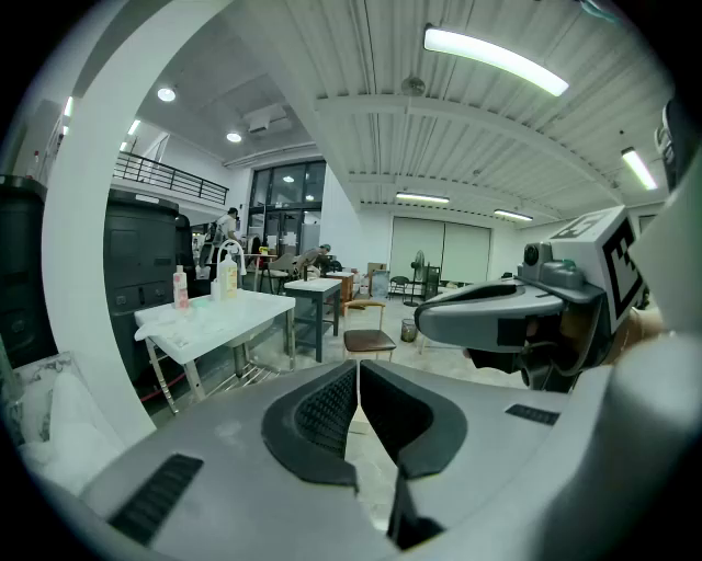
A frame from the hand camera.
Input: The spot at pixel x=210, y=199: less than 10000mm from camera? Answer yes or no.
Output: Yes
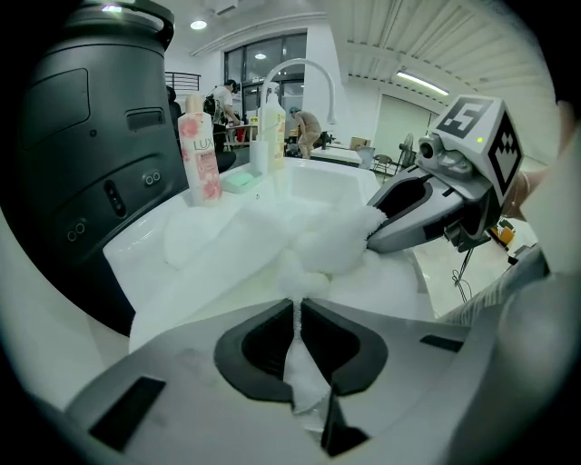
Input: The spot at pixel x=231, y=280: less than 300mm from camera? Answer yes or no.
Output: Yes
